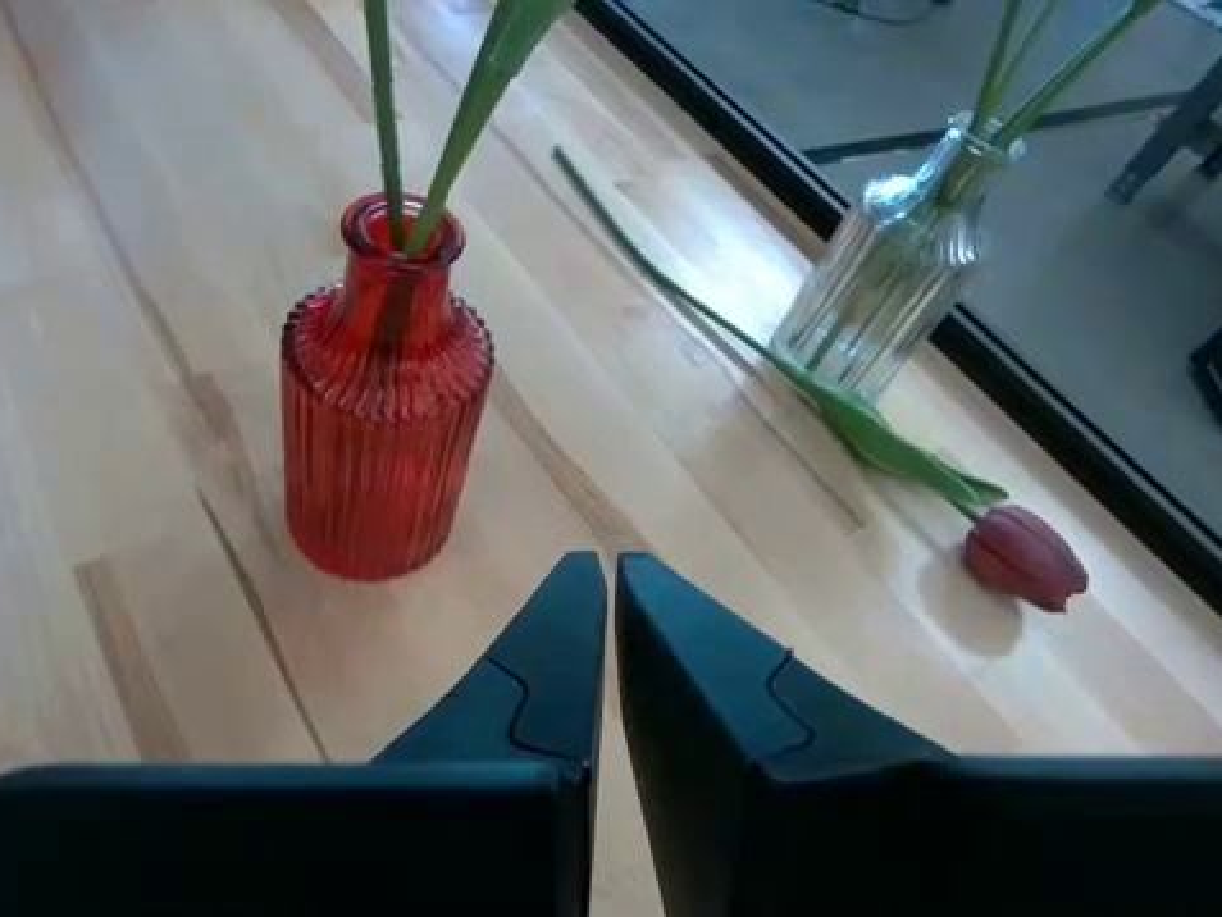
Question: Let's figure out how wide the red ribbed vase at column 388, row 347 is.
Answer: 5.6 cm

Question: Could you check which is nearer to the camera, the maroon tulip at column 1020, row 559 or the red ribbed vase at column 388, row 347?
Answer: the red ribbed vase

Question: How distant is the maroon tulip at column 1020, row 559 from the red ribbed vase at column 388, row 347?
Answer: 25.9 cm

